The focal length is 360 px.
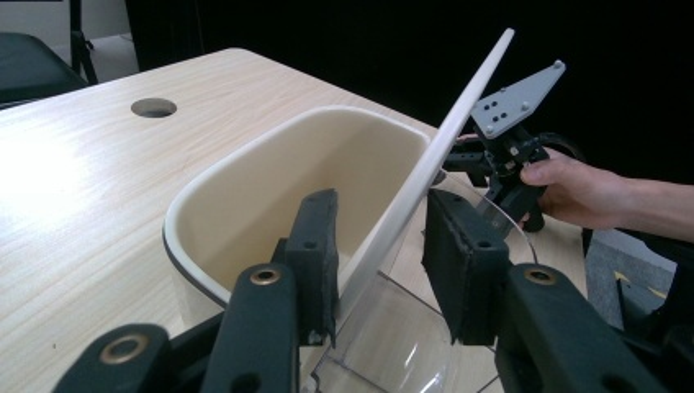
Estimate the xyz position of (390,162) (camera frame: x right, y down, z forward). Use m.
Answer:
(0.028, -0.022, 0.233)

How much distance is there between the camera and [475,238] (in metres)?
0.078

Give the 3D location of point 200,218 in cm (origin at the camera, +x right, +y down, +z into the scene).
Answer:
(-6.3, 0.9, 15.1)

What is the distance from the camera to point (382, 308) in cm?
28.5

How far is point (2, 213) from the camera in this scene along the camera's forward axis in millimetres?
278

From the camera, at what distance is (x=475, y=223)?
8.5 centimetres

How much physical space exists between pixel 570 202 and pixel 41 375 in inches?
17.12

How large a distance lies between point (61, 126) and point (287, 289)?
43.3 cm

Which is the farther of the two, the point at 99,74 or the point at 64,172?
the point at 99,74

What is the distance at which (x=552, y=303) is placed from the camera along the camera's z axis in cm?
6.2

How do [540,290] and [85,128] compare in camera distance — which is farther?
[85,128]

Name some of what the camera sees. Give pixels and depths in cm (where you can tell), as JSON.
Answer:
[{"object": "container", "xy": [393, 344], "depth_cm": 26.3}, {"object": "lid", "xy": [426, 172]}]

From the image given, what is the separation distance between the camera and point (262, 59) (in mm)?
621

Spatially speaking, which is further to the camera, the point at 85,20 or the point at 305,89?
the point at 85,20

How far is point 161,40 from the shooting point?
1.510 metres

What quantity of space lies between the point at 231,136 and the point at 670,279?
1.783m

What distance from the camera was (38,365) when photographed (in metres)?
0.206

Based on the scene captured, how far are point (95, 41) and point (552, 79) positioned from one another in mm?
2120
